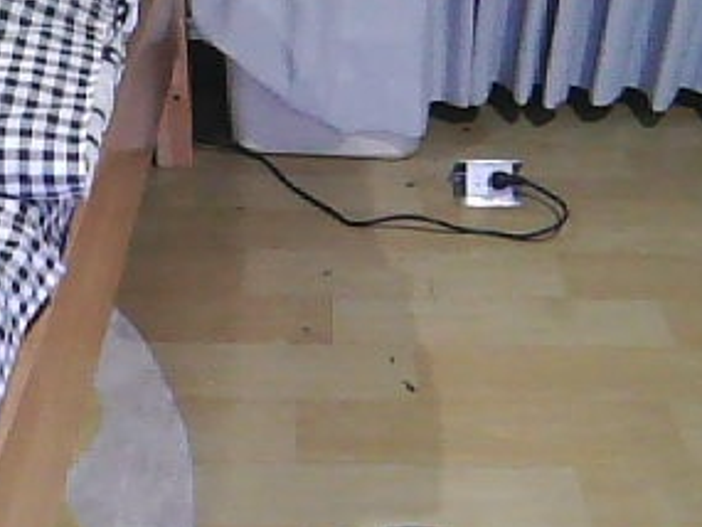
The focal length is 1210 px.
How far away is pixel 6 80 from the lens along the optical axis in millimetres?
1089

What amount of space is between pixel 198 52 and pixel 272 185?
267 mm

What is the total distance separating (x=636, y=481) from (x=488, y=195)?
28.27 inches

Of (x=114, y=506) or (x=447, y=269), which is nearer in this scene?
(x=114, y=506)

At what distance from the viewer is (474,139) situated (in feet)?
7.550

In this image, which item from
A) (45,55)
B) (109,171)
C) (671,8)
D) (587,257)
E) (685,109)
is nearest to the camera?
(45,55)

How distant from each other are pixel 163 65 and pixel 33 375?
90.2 centimetres

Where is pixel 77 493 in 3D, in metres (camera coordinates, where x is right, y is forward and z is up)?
(-0.319, 1.424, -0.270)

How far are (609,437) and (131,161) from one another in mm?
702

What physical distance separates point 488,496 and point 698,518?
9.86 inches

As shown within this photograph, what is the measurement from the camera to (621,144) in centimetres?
230.4

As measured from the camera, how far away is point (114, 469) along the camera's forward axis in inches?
57.68

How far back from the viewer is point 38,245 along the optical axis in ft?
3.414

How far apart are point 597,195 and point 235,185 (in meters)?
0.629

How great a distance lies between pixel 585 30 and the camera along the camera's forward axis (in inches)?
89.80

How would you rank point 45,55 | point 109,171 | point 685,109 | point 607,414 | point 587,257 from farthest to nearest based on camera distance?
point 685,109, point 587,257, point 607,414, point 109,171, point 45,55

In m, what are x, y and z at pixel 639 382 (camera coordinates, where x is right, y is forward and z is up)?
(0.399, 1.677, -0.166)

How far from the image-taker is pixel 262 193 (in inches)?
82.26

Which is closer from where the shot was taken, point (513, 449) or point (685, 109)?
point (513, 449)

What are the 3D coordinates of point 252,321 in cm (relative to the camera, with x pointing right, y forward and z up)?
(-14.2, 176.6, -8.4)

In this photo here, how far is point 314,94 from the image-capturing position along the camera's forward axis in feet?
6.842

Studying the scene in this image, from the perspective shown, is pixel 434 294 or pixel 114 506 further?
pixel 434 294

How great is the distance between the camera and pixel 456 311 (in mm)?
1806
